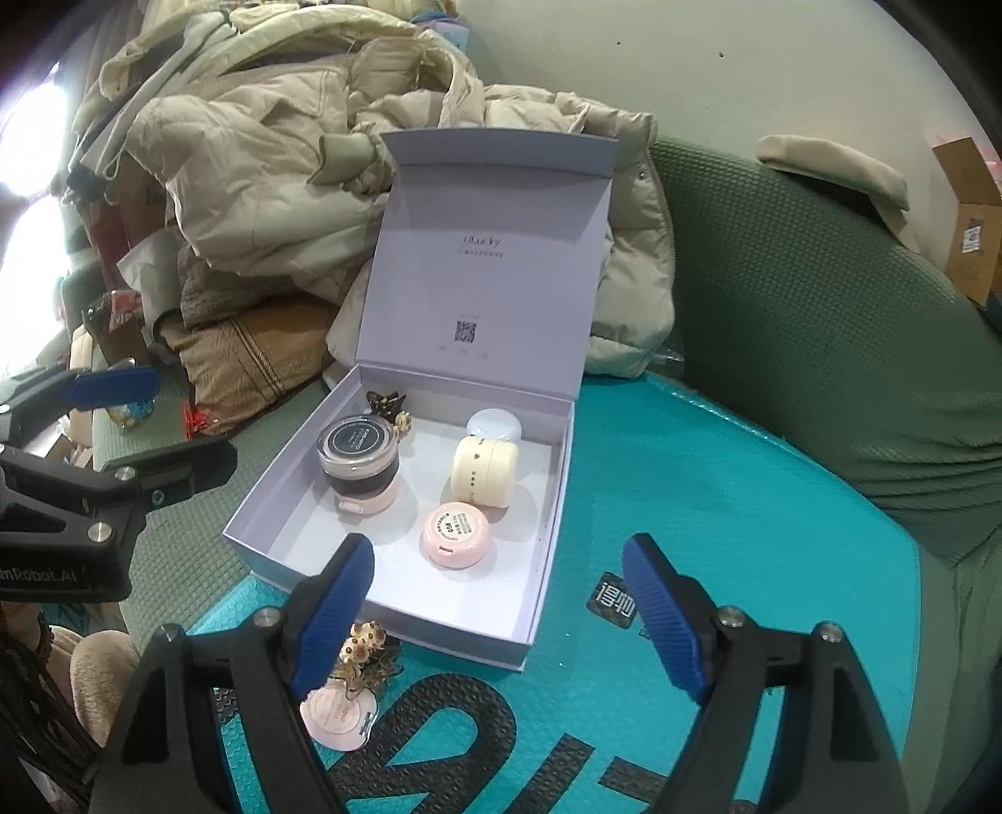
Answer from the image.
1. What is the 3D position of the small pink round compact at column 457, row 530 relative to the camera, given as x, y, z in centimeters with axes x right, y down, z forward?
(-2.9, 7.0, 27.3)
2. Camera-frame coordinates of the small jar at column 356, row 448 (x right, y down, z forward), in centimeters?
(-10.8, 1.1, 28.4)
